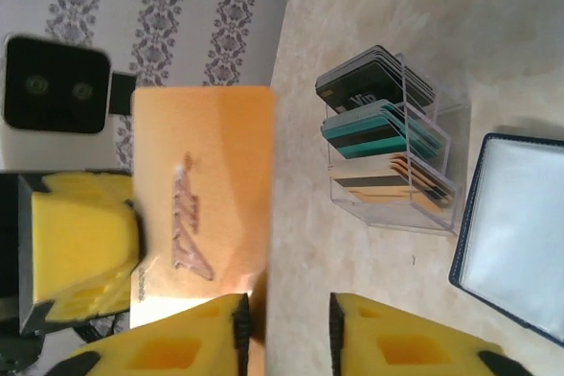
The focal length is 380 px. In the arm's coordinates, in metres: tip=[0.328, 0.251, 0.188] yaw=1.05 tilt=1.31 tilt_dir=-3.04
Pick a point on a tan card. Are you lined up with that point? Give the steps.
Tan card: at (207, 176)
Spot straight below the gripper: (290, 311)
Offset right in the picture ≈ -0.001 m
Offset up in the picture ≈ 0.033 m
Picture right, in the arm's axes = (cos(yaw), sin(yaw)) = (cos(1.05), sin(1.05)) = (0.498, 0.867)
Picture up, in the arm's axes = (-sin(yaw), cos(yaw)) = (-0.867, 0.498)
Move = offset right · picture right + offset up · picture up = -0.001 · (0.498, 0.867) + 0.033 · (-0.867, 0.498) = (-0.029, 0.016) m
New position = tip + move = (0.328, 0.251) + (-0.029, 0.016) = (0.299, 0.267) m
Length of the move = √((-0.029)² + 0.016²) = 0.033 m
Lined up (within 0.02 m)? 0.033 ≥ 0.02, so no
